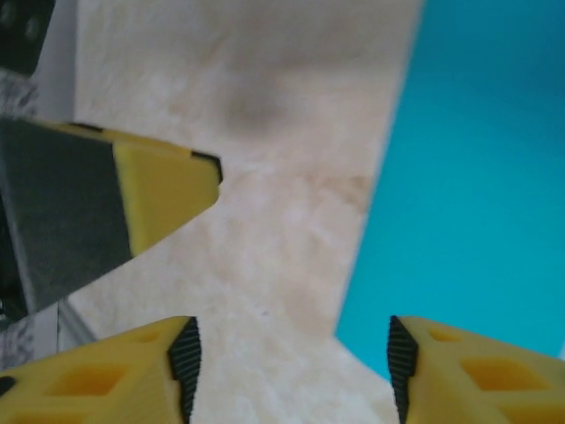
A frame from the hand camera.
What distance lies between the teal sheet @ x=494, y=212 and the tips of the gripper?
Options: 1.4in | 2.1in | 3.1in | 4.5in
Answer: 4.5in
